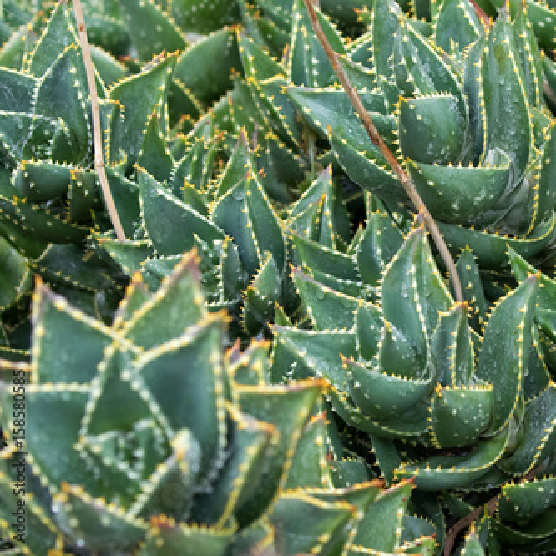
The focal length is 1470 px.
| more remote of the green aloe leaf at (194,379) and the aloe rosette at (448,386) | aloe rosette |
